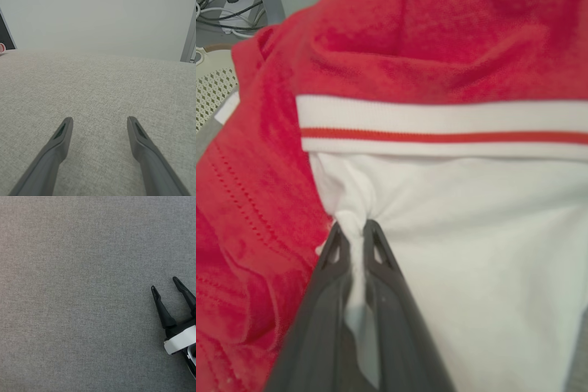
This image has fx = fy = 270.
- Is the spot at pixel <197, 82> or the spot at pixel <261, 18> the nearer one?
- the spot at pixel <197, 82>
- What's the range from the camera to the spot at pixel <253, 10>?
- 80.6cm
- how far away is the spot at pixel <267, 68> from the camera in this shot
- 11.2cm
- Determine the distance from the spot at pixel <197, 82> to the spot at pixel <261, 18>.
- 39.0cm
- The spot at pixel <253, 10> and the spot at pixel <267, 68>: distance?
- 94.1cm
